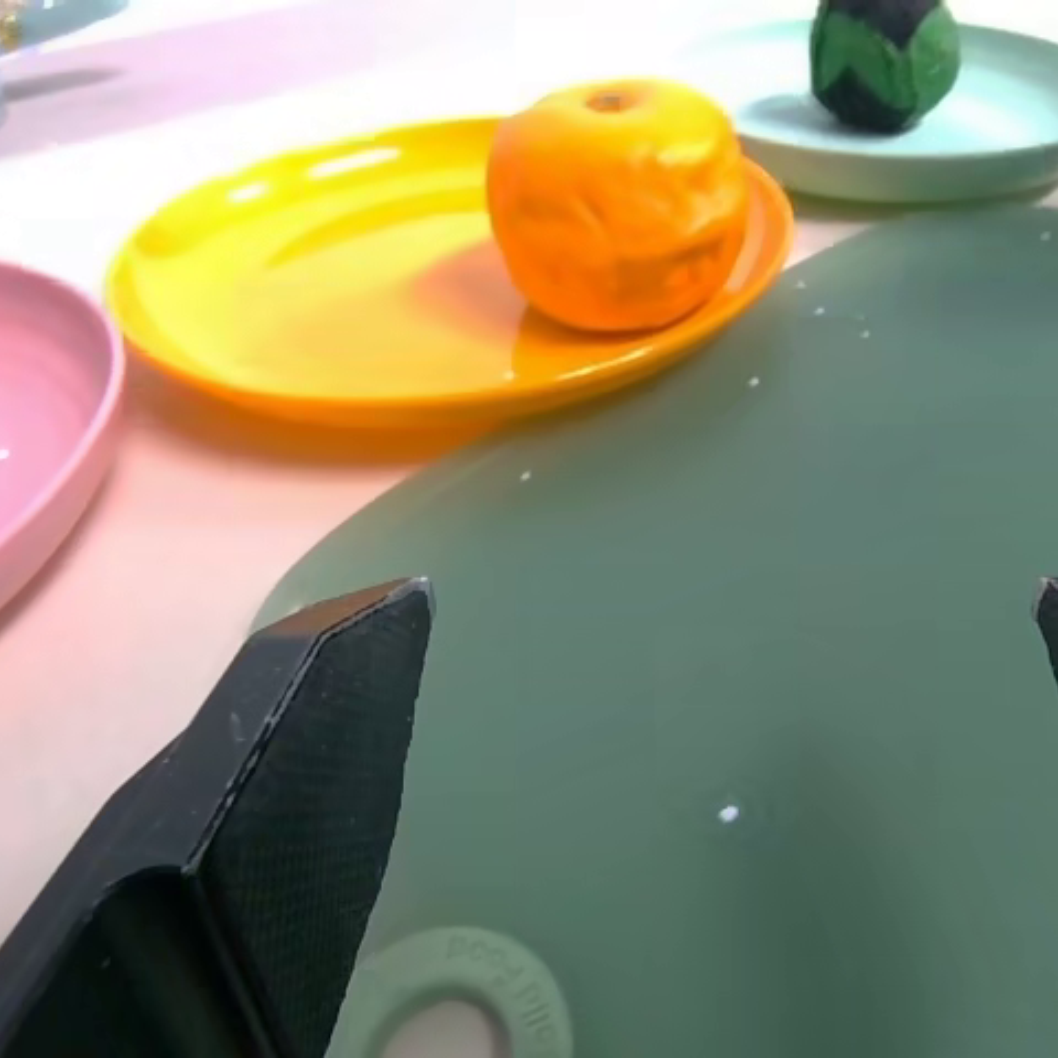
Operator: The orange fruit @ 616,181 stays where it is. Does the green fruit @ 884,56 need to be moved left or right to reach it?
Robot: left
Operator: Is the orange fruit @ 616,181 under 0.1 m across?
Robot: yes
Operator: would the green fruit @ 884,56 travel farther from the camera or closer to it on its way to the orange fruit @ 616,181?
Robot: closer
